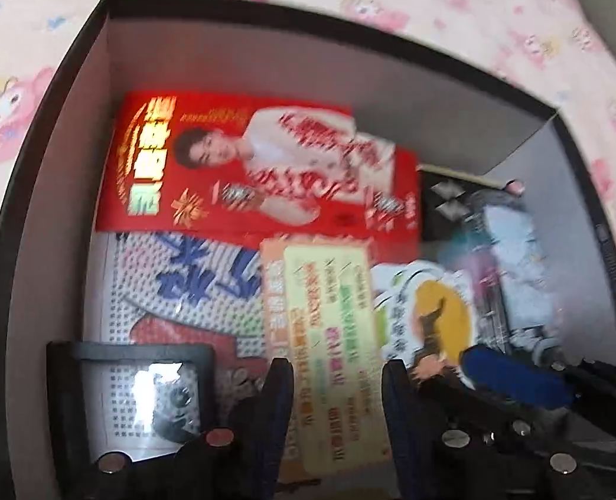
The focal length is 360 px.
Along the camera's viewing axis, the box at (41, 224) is 10.1 cm out.
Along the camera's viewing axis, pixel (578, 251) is 19.4 cm out.
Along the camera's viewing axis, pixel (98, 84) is 14.0 cm out.
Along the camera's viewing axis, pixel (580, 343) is 18.4 cm out.
